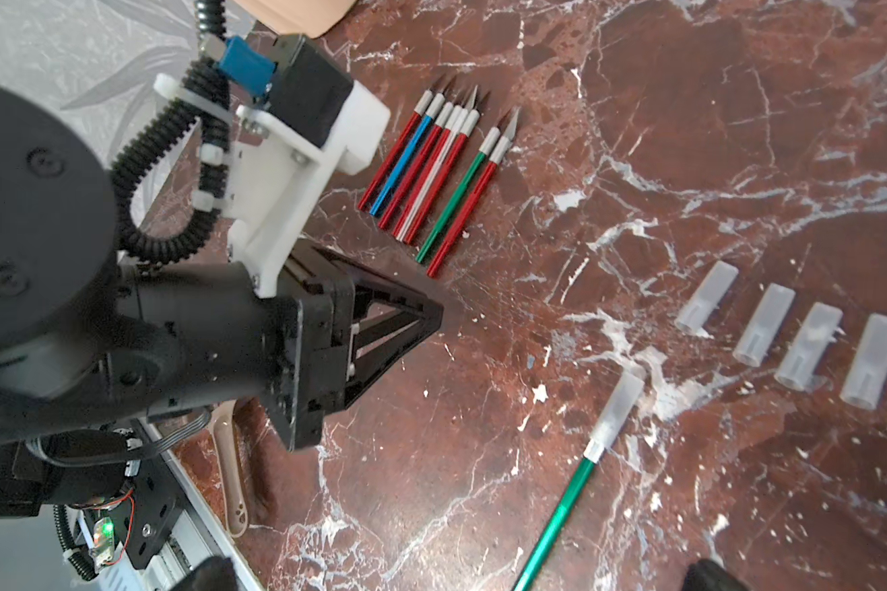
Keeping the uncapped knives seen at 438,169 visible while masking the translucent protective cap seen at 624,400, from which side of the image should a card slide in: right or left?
right
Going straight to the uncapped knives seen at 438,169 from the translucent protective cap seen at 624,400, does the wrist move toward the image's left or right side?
left
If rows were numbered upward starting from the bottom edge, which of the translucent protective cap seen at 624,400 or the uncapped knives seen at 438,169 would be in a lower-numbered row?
the translucent protective cap
